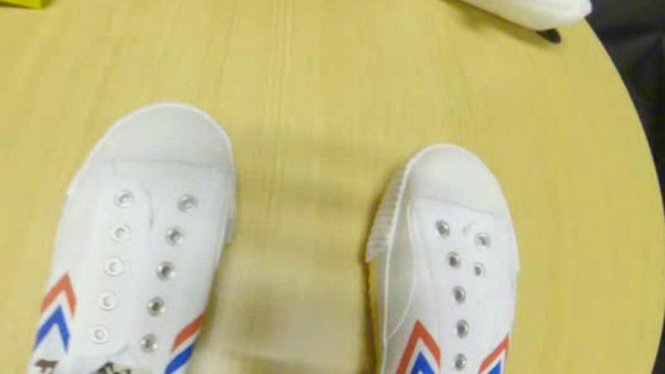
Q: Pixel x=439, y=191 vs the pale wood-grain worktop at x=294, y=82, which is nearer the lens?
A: pixel x=439, y=191
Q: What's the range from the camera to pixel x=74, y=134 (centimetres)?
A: approx. 22.3 centimetres
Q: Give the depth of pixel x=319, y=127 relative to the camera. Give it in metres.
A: approx. 0.268 metres
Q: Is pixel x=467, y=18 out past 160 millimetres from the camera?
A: yep
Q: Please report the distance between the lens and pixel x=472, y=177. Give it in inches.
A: approx. 8.7 inches
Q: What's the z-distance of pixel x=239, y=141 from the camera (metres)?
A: approx. 0.249 metres
